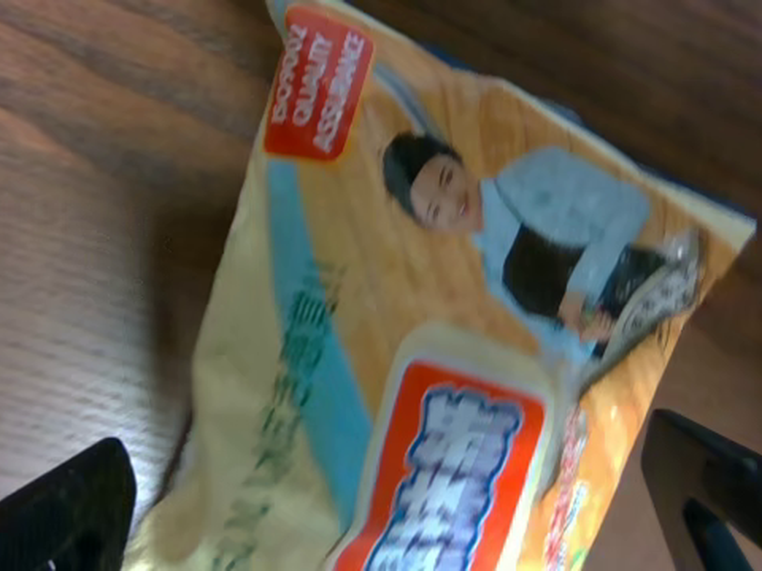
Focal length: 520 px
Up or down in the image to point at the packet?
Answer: up
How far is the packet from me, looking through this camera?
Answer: ~9.8 centimetres
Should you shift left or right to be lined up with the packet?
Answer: right
